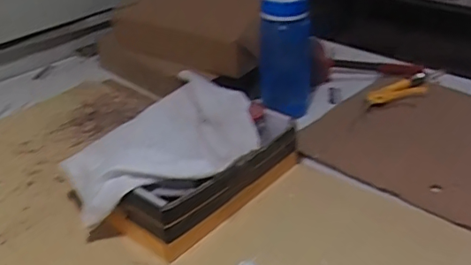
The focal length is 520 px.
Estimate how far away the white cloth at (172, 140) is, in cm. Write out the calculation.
Edges: (67, 178), (249, 99)
Actual span ≈ 31.4 cm
Span in the image = √((249 - 67)² + (178 - 99)²) = 198 px
Distance = focal length × actual span / span in the image = 520 × 31.4 / 198 = 82.5 cm
